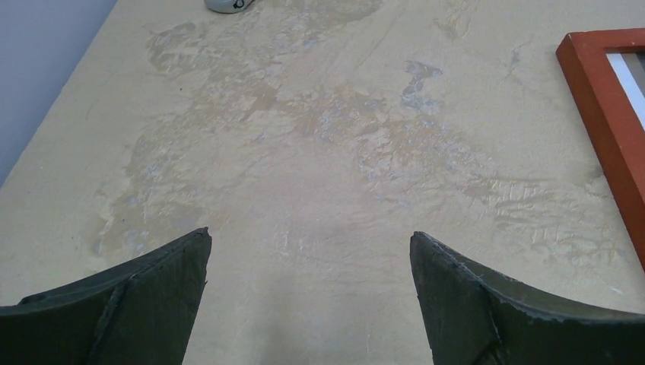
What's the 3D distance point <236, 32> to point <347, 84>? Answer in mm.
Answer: approx. 144 millimeters
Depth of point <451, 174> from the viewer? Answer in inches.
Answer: approx. 9.3 inches
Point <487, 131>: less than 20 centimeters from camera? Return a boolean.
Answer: false
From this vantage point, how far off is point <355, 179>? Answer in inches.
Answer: approx. 9.5 inches
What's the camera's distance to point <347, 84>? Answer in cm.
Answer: approx. 28.8 centimeters
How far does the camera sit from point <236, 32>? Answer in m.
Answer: approx. 0.340 meters
